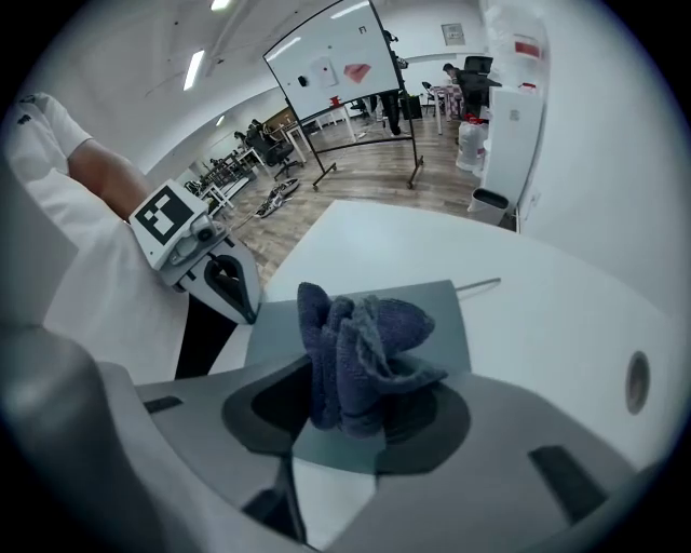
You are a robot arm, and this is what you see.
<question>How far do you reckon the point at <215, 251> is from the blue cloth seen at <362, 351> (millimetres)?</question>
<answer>207 millimetres</answer>
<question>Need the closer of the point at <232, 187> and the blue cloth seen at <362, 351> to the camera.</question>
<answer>the blue cloth seen at <362, 351></answer>
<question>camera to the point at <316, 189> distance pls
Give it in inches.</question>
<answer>74.8 inches</answer>
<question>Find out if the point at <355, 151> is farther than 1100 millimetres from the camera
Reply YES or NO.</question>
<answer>YES</answer>
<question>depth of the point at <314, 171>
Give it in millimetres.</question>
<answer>2250 millimetres</answer>
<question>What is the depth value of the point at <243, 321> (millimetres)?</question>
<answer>177 millimetres</answer>
